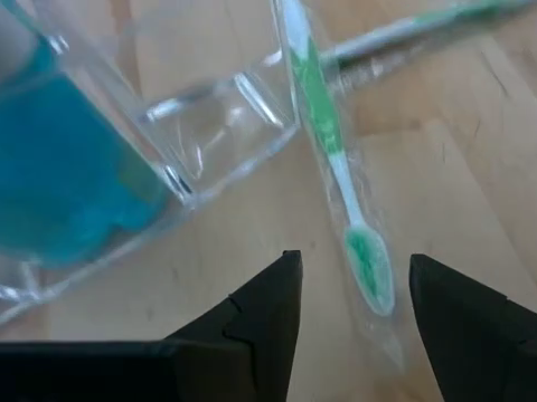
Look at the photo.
camera-to-cup at pixel [96, 168] distance (centimetres): 11.1
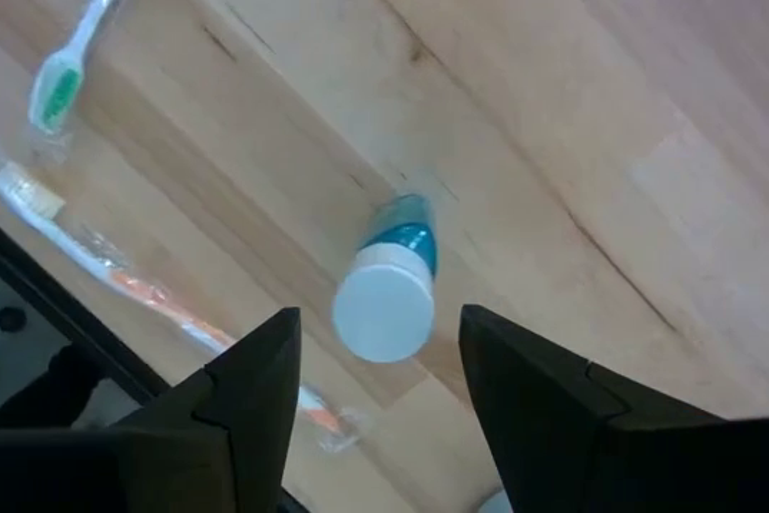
camera-to-tube at pixel [391, 291] distance (centimetres): 9.8
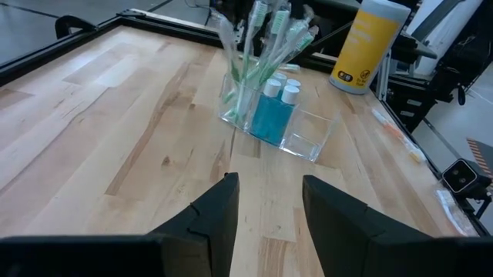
camera-to-cup at pixel [271, 115] distance (centimetres): 33.7
